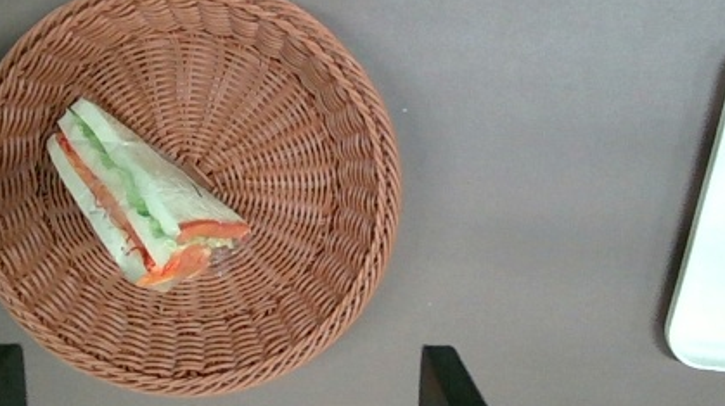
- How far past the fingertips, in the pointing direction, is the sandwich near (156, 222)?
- Around 8.9 in forward.
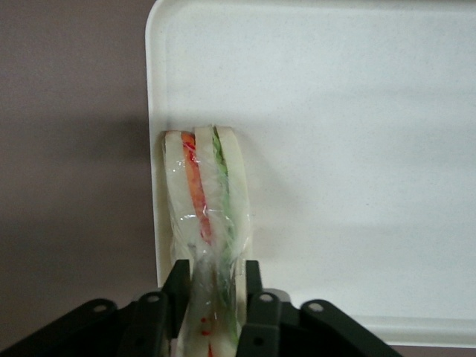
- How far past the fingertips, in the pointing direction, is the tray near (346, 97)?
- Around 2.2 in forward.
